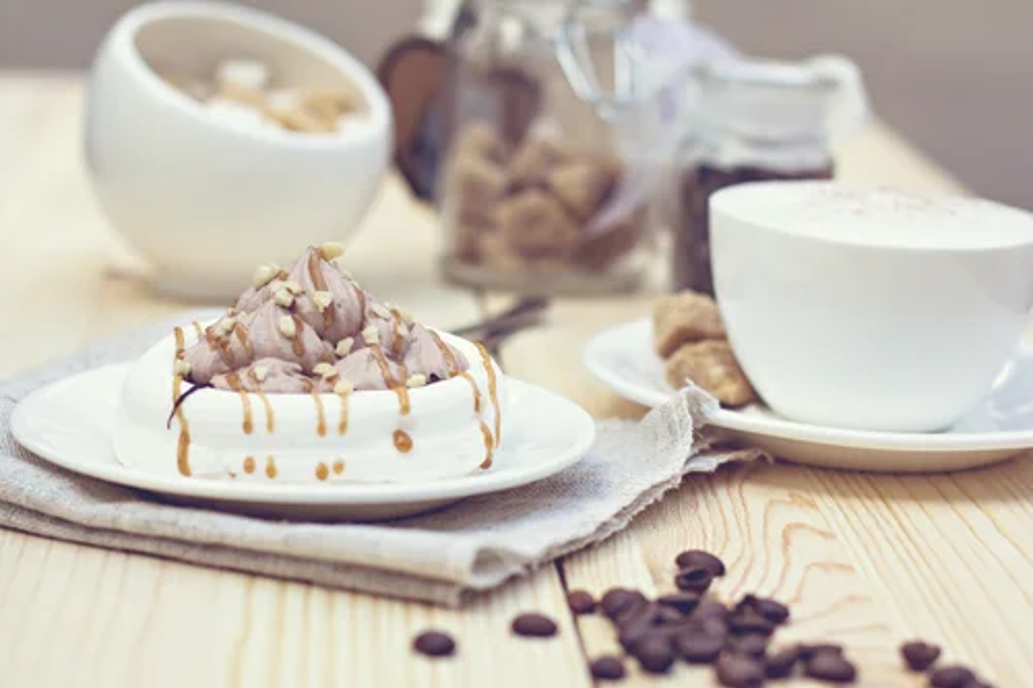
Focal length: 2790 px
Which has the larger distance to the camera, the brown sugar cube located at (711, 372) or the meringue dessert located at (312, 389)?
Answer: the brown sugar cube
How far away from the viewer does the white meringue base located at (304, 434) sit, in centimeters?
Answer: 66.8 cm
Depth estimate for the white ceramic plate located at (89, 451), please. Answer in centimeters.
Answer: 71.1 cm
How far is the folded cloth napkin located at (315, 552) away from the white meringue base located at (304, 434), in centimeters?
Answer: 3.5 cm
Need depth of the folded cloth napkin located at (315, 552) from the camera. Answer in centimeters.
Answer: 64.6 cm
